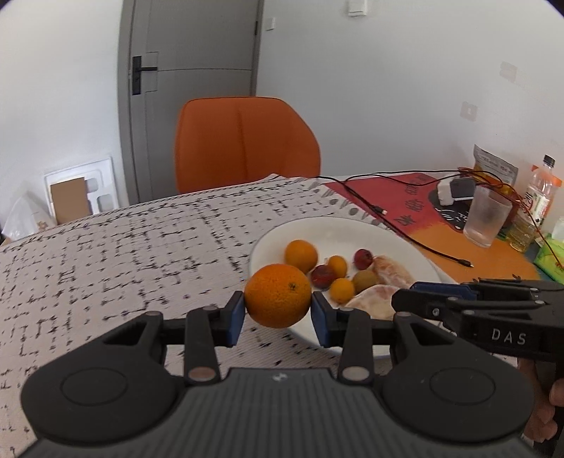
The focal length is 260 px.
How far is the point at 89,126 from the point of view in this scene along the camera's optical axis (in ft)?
3.630

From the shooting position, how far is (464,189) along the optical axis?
512 millimetres

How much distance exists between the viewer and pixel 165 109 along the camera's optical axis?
1.319 m

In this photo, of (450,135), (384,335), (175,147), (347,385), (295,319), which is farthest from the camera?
(450,135)

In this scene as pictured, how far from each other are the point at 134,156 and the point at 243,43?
98.6 centimetres

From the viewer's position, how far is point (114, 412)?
0.128 ft

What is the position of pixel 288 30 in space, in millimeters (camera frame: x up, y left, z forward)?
(1139, -50, 1129)

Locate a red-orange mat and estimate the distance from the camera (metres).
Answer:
(405,208), 0.504 metres

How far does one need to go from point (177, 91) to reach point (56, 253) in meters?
1.382

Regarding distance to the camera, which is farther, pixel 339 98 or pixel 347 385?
pixel 339 98

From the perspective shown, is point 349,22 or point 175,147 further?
point 349,22

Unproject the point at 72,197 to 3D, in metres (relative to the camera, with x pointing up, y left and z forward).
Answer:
(0.220, 1.216, 1.173)

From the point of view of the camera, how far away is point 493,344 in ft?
0.295

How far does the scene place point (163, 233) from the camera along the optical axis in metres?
0.337

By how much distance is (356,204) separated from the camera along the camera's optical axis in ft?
1.570

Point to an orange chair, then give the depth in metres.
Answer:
[247,144], 0.763 metres

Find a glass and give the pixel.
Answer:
(488, 220)

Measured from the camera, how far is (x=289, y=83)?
1.264m

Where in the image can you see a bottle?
[538, 194]

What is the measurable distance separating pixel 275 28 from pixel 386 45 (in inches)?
32.99

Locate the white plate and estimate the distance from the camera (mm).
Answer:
[338,227], 331 mm

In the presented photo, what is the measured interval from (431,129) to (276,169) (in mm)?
543
